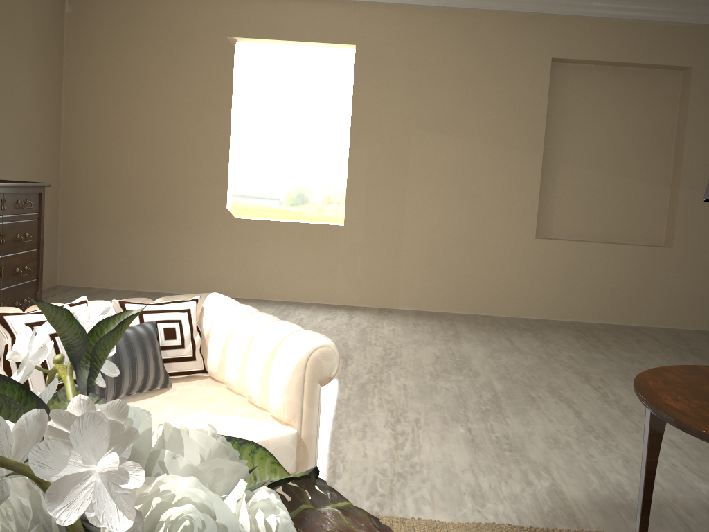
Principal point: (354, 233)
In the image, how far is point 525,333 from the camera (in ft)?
13.5

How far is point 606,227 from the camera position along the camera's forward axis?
4.73 m

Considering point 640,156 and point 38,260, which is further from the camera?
point 640,156

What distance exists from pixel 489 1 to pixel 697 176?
2.01 metres

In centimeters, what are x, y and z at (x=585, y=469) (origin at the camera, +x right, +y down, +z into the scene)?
(79, 81, 211)

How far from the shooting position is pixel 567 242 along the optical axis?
460cm

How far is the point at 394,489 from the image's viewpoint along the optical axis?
1.88 m

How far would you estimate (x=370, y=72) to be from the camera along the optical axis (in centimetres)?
453

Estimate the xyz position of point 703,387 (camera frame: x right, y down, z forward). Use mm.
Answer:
(808, 358, 1422)

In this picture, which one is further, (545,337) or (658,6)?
(658,6)

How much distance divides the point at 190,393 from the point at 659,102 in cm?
435

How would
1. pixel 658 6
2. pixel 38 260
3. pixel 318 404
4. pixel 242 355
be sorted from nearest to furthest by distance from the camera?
pixel 318 404, pixel 242 355, pixel 38 260, pixel 658 6

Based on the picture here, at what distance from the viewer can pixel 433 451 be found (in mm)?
2167

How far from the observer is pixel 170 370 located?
167cm

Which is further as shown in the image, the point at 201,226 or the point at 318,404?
the point at 201,226

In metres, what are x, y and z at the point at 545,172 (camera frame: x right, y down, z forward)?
(1.47, -0.46, 4.71)

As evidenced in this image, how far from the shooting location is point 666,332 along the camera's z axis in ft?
14.7

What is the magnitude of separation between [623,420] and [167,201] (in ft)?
11.2

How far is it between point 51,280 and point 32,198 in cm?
137

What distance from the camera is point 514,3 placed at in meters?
4.45

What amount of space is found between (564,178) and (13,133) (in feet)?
12.8

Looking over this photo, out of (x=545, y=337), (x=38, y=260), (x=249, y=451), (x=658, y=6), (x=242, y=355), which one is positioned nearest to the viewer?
(x=249, y=451)

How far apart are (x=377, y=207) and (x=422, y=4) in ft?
4.96
